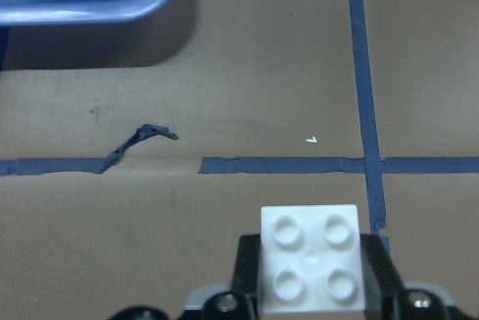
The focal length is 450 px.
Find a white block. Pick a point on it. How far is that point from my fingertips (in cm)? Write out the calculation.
Where the fingertips would meet: at (310, 266), depth ≈ 16.0 cm
White block: at (310, 266), depth ≈ 14.5 cm
Forward = object depth - fingertip depth = 14.5 - 16.0 = -1.5 cm
Right of the fingertips ≈ -0.1 cm
Down from the fingertips ≈ -0.5 cm
Total distance = √(forward² + right² + down²) = √((-1.5)² + (-0.1)² + (-0.5)²) = 1.6 cm
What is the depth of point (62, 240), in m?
0.255
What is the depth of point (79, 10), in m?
0.269
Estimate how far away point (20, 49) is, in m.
0.295
